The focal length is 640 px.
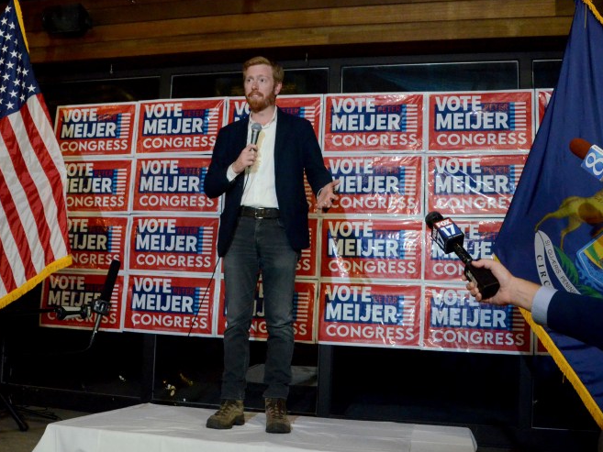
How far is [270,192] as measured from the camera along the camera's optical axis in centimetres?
338

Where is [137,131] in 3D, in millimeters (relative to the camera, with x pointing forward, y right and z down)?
(4395, -1149, -662)

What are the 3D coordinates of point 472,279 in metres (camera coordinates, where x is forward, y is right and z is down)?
(1.74, 0.46, 0.14)

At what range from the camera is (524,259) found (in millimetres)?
3174

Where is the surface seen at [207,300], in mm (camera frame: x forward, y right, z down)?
(4106, -606, 481)

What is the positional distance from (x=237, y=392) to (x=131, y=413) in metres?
0.63

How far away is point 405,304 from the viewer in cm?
389

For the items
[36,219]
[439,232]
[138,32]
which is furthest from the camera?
[138,32]

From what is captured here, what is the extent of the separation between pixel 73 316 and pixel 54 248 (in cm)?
68

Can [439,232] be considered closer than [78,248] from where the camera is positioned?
Yes

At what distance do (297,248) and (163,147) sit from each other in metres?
1.53

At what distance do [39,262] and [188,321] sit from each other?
0.99 m

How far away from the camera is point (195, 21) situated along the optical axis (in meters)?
4.38

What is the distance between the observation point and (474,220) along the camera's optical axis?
3.89 m

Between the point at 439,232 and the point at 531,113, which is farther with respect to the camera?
the point at 531,113

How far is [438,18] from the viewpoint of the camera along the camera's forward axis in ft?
13.2

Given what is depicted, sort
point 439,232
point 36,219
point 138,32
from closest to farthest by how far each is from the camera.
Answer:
point 439,232 < point 36,219 < point 138,32

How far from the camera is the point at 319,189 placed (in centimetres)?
339

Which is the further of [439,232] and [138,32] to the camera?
[138,32]

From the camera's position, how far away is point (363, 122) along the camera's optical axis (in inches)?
161

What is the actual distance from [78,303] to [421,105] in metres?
2.65

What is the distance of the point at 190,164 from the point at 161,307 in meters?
0.97

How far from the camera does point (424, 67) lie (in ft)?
13.9
